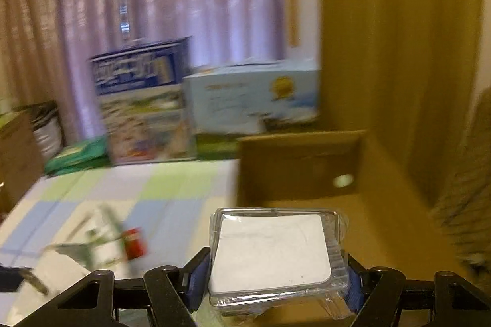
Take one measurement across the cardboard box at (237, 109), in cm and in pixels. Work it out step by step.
Actual size ≈ 27.4 cm
Edges: (192, 118), (317, 96)
Size in the image = √((317 - 192)² + (118 - 96)²) = 127 px
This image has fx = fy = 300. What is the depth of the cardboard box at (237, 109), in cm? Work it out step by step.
Depth = focal length · actual size / size in the image = 300 · 27.4 / 127 = 64.7 cm
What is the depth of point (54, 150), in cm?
137.7
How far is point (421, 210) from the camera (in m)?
0.309
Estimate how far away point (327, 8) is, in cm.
62.6
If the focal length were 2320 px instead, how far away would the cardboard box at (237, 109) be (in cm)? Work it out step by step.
Depth = focal length · actual size / size in the image = 2320 · 27.4 / 127 = 500.5 cm
